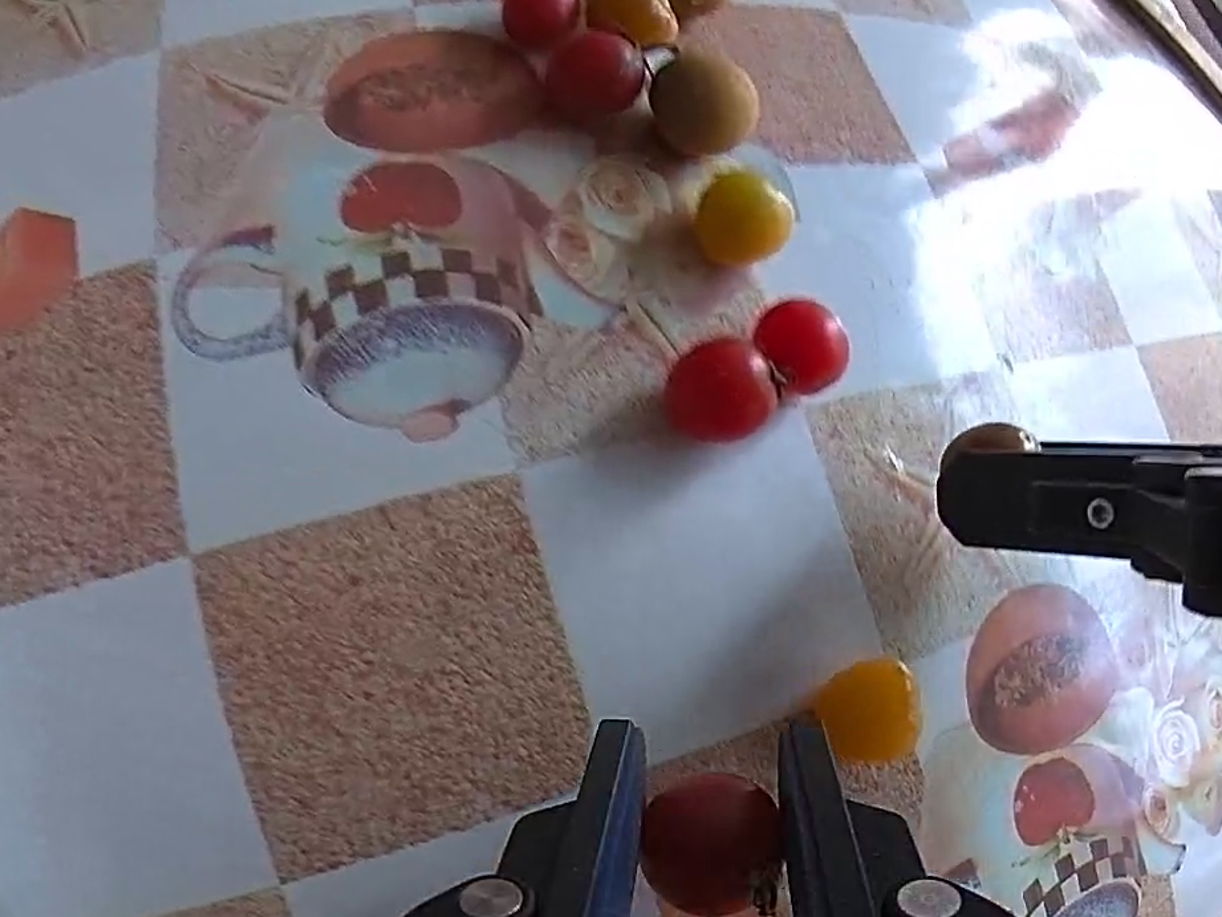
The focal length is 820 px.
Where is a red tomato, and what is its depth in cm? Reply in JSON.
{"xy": [722, 396], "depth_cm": 15.6}
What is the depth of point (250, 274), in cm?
14.1
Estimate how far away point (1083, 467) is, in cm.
13.4
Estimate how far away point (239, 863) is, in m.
0.120
